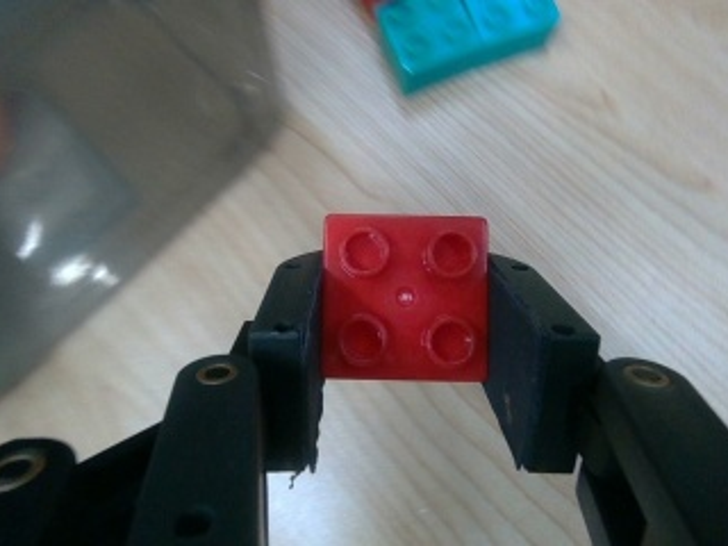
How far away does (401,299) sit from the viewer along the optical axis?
0.103 m

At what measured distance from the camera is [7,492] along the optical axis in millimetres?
52

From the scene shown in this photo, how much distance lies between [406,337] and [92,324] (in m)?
0.149

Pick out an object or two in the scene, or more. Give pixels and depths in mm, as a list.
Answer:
- teal brick (465,35): 189 mm
- red brick (406,296): 103 mm

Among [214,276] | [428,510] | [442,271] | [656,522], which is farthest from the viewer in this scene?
[214,276]

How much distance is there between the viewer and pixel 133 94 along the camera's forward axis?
211 millimetres

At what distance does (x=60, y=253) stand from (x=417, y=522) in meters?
0.174

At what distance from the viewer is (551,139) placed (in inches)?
7.84

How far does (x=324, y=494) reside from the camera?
0.584 ft

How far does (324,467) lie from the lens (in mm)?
180

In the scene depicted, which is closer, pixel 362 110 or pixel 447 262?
pixel 447 262

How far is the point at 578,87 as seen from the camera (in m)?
0.203

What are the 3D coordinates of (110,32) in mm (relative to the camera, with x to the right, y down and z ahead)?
(-114, -108, 218)

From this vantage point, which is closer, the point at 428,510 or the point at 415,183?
the point at 428,510

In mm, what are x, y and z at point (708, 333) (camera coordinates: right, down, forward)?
(125, 22, 182)

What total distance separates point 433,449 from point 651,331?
0.299 feet

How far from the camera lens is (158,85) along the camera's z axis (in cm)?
21.2

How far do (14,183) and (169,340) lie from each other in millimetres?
98
